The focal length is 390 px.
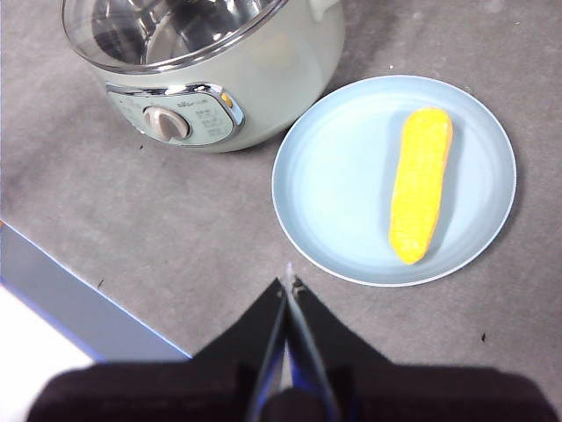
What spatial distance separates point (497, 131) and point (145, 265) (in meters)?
0.340

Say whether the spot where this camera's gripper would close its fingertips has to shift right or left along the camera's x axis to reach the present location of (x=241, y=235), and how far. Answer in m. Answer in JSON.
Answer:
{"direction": "left", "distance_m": 0.044}

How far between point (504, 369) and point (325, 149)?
23.1 centimetres

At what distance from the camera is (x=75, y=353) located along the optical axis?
385 millimetres

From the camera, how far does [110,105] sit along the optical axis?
0.498m

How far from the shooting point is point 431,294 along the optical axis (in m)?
0.311

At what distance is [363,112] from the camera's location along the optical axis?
385 mm

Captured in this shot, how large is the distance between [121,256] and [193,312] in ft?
0.343

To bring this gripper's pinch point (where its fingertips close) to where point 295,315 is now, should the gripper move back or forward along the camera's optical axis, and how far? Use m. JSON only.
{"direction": "back", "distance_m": 0.031}

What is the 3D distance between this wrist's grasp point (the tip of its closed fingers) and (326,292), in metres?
0.206

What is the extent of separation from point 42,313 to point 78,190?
0.137m

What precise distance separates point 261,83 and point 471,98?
0.180 metres

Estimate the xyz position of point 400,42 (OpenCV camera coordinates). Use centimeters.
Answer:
(11.8, -17.6, 41.8)

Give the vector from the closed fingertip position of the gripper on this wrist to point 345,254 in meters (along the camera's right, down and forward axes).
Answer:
(0.049, 0.012, 0.202)

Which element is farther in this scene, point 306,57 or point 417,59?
point 417,59

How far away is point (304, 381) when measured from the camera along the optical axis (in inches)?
3.78

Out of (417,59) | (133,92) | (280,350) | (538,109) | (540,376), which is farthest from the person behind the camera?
(417,59)

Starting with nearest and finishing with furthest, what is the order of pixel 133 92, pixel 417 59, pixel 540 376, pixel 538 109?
pixel 540 376
pixel 133 92
pixel 538 109
pixel 417 59

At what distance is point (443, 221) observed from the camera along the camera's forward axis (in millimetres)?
327

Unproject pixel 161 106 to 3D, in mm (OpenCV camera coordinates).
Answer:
(-104, -85, 327)

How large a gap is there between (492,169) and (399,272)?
116mm

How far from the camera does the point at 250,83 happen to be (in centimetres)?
32.2

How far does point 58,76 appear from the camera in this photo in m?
0.549

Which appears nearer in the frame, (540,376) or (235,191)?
(540,376)

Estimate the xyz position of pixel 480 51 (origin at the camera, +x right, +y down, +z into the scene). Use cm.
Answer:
(18.7, -15.4, 38.7)

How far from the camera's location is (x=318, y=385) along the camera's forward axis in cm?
8.1
